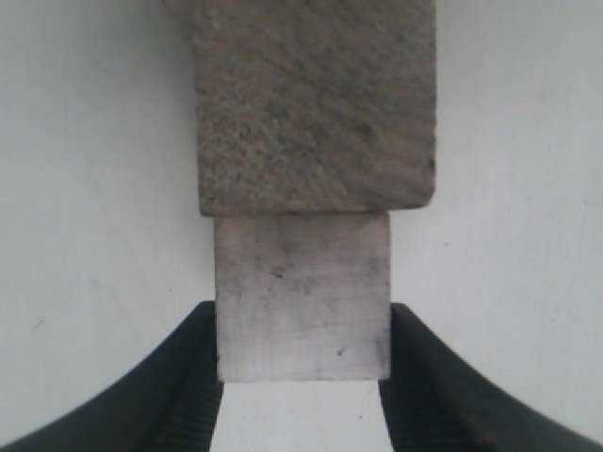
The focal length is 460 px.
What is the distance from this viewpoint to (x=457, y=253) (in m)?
0.147

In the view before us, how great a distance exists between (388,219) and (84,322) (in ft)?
0.314

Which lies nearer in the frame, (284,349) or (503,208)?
(284,349)

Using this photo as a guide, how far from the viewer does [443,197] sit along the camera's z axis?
0.145m

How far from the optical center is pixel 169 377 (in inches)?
3.05

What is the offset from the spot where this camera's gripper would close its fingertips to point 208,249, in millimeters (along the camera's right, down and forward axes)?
(-27, -19, 19)

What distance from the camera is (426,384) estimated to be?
8.0cm

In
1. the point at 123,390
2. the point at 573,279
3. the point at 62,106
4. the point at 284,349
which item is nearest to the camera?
the point at 123,390

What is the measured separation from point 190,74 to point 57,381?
3.85 inches

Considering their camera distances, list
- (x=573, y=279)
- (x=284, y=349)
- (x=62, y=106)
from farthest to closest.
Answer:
(x=573, y=279) > (x=62, y=106) > (x=284, y=349)

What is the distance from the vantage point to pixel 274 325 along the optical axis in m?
0.097

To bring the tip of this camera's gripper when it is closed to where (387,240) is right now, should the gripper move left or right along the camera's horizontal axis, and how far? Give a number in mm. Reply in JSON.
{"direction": "right", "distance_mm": 19}

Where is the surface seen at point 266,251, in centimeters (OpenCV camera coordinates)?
(-0.7, 0.9, 9.6)

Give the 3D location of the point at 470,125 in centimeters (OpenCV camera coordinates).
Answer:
(5.3, -2.5, 14.5)

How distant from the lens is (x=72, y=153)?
0.438 feet

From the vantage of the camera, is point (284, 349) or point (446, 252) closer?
point (284, 349)

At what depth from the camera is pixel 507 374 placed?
152mm

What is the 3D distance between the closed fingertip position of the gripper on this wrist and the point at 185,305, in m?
0.039

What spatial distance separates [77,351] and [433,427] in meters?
0.107

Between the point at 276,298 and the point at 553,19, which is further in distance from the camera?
the point at 553,19

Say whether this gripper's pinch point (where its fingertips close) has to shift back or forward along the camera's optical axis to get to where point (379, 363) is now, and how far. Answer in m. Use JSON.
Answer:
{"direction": "back", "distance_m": 0.023}

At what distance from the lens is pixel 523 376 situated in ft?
0.502

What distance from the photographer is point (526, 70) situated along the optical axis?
0.146 m

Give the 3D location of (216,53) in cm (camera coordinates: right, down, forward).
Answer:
(-1.5, -2.8, 8.4)

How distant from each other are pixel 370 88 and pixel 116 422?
0.226ft

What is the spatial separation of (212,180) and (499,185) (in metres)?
0.100

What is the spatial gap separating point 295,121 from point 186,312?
79mm
